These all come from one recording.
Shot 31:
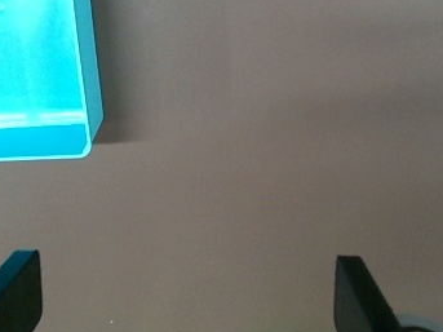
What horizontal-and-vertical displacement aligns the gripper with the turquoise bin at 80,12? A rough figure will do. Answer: Just 14 cm to the left and 12 cm up.
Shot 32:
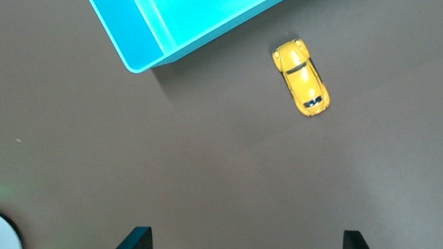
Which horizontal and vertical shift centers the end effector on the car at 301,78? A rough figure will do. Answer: 5 cm to the right and 10 cm up.
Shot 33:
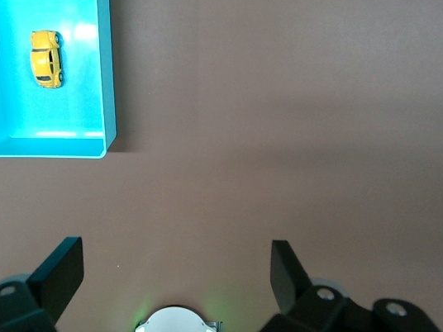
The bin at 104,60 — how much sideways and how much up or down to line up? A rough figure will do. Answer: Jog 15 cm to the left and 16 cm up.
